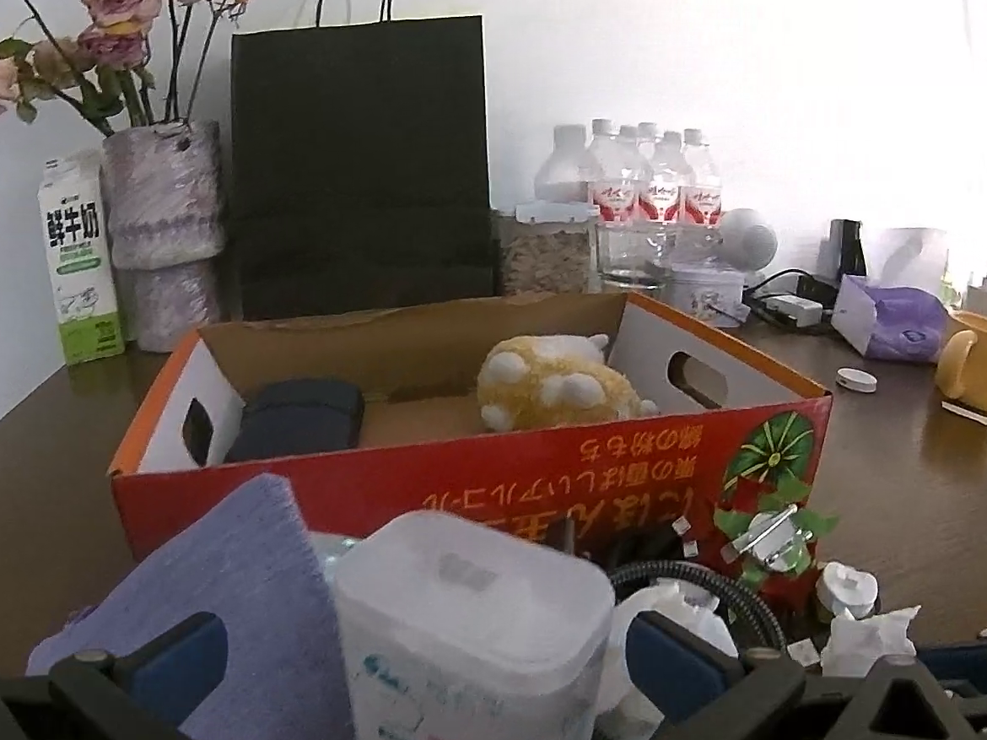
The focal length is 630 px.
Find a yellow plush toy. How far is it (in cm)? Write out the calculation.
Position in the image: (538, 382)
Opposite edges: (477, 387), (621, 374)
Span in pixels = sqrt((621 - 477)^2 + (387 - 374)^2) = 145 px
True span: about 8.7 cm
Distance from the camera = focal length * true span / span in pixels = 630 * 8.7 / 145 = 37.8 cm
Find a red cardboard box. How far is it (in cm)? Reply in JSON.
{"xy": [739, 420], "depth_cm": 25.4}
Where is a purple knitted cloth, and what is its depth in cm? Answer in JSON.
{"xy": [280, 717], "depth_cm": 17.4}
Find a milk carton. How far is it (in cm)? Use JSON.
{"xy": [69, 196], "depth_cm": 54.8}
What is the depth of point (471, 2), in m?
0.581
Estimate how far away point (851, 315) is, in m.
0.578
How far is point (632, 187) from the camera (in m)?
0.656
